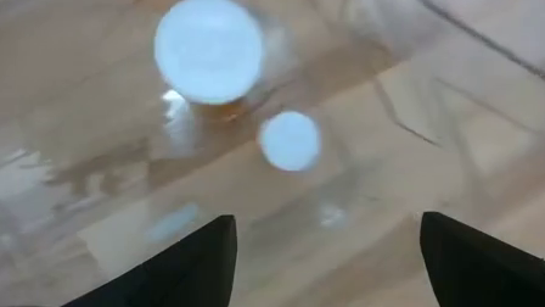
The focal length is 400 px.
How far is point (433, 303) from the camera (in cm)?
26.9
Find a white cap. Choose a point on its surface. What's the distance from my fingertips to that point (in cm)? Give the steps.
Where the fingertips would meet: at (327, 231), depth ≈ 11.0 cm
White cap: at (209, 34), depth ≈ 16.2 cm
Ahead = object depth − fingertip depth = 16.2 − 11.0 = 5.2 cm
Right of the fingertips ≈ -4.3 cm
Down from the fingertips ≈ -7.2 cm
Distance = √(ahead² + right² + down²) = √(5.2² + (-4.3)² + (-7.2)²) = 9.9 cm
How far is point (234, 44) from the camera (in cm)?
16.4
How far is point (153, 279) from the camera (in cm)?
6.8
